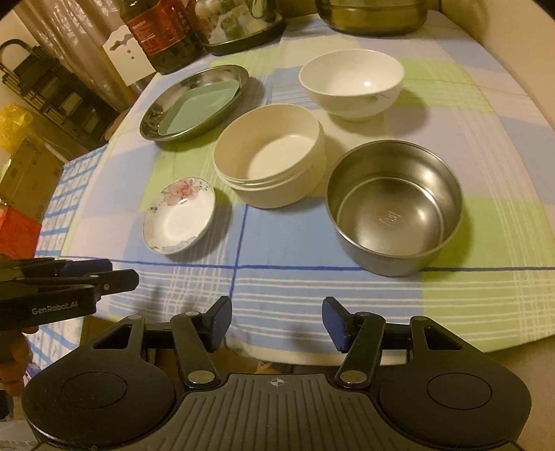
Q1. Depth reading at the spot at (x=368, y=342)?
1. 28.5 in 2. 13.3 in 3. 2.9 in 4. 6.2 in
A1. 3

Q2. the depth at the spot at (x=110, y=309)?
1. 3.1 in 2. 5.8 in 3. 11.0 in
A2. 3

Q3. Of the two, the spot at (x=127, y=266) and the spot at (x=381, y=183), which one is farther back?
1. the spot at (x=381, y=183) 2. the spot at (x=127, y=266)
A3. 2

